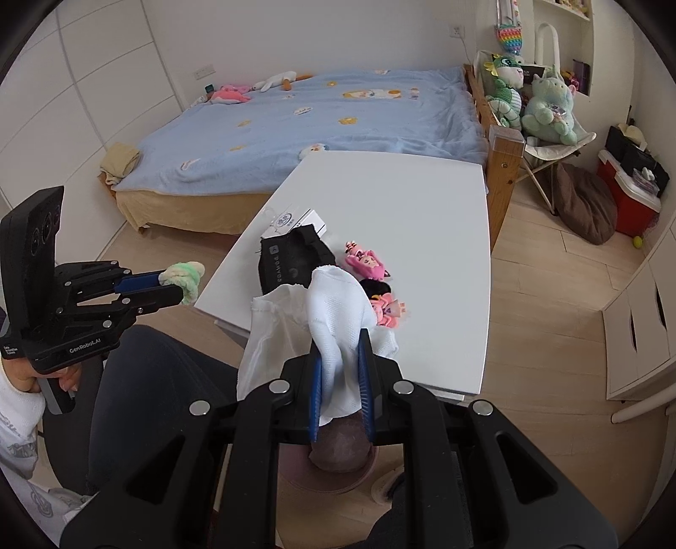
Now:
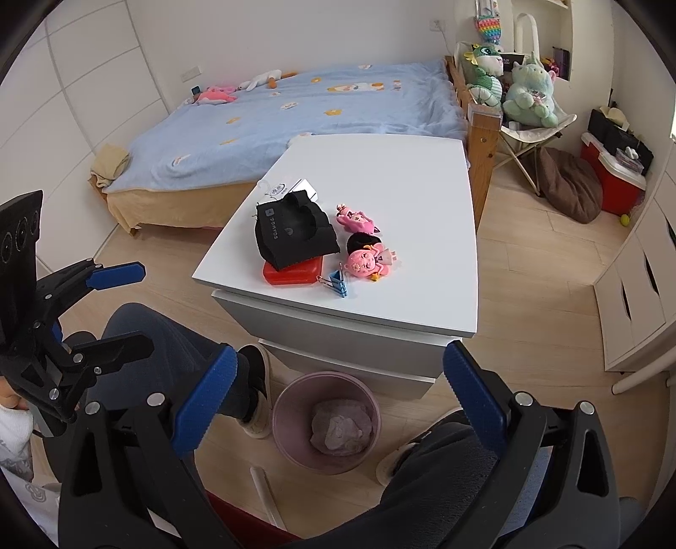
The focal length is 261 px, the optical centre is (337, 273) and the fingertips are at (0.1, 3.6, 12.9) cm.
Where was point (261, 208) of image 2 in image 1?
[265, 243]
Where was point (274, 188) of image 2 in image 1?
[280, 218]
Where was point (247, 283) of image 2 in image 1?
[248, 319]
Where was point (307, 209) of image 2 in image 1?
[314, 249]
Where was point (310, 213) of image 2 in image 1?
[317, 254]
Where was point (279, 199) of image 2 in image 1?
[285, 233]
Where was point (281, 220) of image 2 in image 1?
[285, 259]
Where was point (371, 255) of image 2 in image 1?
[379, 307]
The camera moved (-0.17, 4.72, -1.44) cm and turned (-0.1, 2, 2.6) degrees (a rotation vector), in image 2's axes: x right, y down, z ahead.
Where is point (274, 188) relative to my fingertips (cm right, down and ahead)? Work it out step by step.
Match in image 1: (280, 218)
Lens distortion: too large to triangulate
Depth ≈ 33.0 cm
Right of the camera ≈ -8.5 cm
Down from the camera ≈ -11.5 cm
From the fingertips = (right, down, depth) - fingertips = (-8.5, -11.5, 33.0) - (0.1, 3.6, 12.9) = (-8.6, -15.1, 20.1) cm
Between the fingers? no
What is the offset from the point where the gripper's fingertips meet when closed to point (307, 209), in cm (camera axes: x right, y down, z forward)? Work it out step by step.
Match in image 1: (314, 249)
Lens distortion: small
Corrected for the turn = (314, 249) rotated by (0.1, -2, -2.6) degrees = (304, 250)
Disparity in y = 250 - 209 = 41 px
Pixels from centre = 250 - 273 = -23 px
Depth = (focal length × move down - pixels from centre × move ahead) / disparity = (261 × 4.72 - (-23) × (-1.44)) / 41 = (1231.92 - 33.12) / 41 = 1198.8 / 41 = 29.2 cm
Right of the camera ≈ -3.4 cm
Down from the camera ≈ -7.4 cm
From the fingertips = (right, down, depth) - fingertips = (-3.4, -7.4, 29.2) - (0.1, 3.6, 12.9) = (-3.5, -11.0, 16.3) cm
Between the fingers? no
